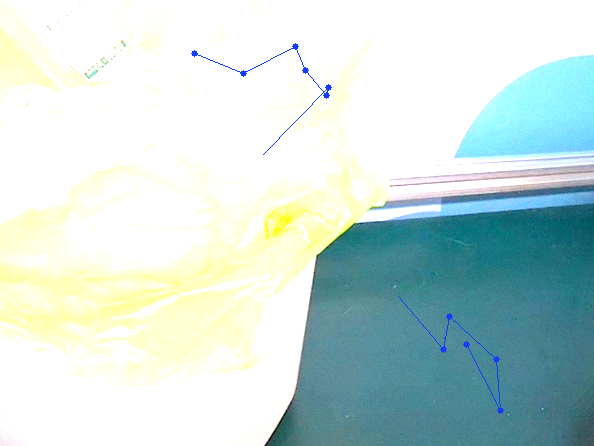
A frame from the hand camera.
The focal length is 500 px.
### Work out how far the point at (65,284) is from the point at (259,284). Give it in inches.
The distance from the point at (65,284) to the point at (259,284) is 2.4 inches.

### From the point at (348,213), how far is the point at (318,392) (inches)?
The distance of the point at (348,213) from the point at (318,392) is about 9.4 inches.

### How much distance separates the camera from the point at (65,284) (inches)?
The range from the camera to the point at (65,284) is 5.8 inches.

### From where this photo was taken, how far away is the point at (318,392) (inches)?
From the viewpoint of this photo, the point at (318,392) is 16.6 inches away.

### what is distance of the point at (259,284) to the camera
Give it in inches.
From where the picture was taken, the point at (259,284) is about 7.0 inches away.

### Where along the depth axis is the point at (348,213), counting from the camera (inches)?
From the viewpoint of this photo, the point at (348,213) is 9.0 inches away.

